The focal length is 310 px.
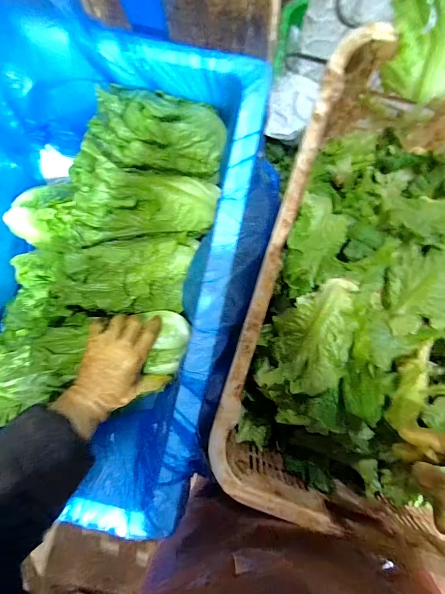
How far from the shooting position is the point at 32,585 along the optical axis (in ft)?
3.748

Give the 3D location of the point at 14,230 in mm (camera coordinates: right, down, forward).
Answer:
(-367, -118, 550)

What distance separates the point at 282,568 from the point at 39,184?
63.7cm

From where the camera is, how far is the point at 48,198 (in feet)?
1.712

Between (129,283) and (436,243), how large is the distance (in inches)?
17.21

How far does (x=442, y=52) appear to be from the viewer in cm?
42.2

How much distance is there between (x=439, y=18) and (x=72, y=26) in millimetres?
469

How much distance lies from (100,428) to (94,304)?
0.562 ft

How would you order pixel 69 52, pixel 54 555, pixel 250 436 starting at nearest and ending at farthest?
pixel 69 52, pixel 250 436, pixel 54 555

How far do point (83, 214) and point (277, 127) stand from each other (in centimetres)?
56.7

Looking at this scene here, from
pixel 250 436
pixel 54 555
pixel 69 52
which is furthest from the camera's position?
pixel 54 555

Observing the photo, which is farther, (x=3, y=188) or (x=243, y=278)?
(x=3, y=188)

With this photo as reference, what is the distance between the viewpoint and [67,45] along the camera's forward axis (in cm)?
39.3

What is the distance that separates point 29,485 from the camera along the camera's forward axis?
0.993 feet

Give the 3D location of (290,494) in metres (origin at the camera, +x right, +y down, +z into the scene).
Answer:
(0.094, 0.273, 0.429)

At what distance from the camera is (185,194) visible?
44.6 cm

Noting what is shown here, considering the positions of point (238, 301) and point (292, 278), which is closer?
point (238, 301)

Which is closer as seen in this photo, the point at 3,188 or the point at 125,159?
the point at 125,159

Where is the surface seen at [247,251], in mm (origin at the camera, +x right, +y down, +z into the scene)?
(32, -58, 399)

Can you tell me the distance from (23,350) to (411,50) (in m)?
0.710

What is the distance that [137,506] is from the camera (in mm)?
364

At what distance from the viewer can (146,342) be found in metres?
0.418

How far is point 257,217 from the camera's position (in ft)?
1.330
